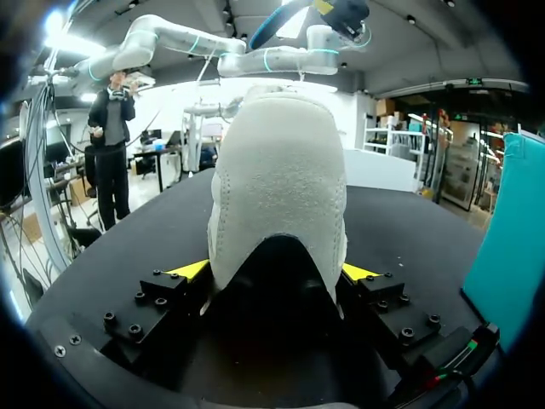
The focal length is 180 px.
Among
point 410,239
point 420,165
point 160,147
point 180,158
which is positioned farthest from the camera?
point 420,165

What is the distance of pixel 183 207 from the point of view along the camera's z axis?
25.5 centimetres

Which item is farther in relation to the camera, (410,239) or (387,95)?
(387,95)

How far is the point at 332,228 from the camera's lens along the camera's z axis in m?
0.08

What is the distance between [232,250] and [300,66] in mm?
629

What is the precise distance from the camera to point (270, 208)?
0.07 meters

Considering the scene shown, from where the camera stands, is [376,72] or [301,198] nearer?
[301,198]

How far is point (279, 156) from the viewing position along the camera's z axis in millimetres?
74

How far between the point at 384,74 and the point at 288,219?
5.07m

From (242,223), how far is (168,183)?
2.20 metres

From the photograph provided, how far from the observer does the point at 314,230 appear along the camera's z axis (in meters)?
0.08

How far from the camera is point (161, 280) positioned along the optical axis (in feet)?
0.22

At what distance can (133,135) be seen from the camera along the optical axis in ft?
12.81

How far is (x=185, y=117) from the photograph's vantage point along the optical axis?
1.76 m

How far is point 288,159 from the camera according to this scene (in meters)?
0.07

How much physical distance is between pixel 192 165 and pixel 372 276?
7.501 feet

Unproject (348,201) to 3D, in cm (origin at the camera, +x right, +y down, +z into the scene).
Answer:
(14.7, 0.1, 33.4)

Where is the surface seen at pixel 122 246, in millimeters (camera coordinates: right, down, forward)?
(-166, 50, 141)

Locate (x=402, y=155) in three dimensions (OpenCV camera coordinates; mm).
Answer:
(2392, -847, 2666)

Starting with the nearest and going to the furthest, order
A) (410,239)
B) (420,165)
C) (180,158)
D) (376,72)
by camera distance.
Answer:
(410,239), (180,158), (420,165), (376,72)

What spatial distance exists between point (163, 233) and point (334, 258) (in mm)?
187

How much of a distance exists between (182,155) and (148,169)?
7.815ft

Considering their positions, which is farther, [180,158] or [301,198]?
[180,158]
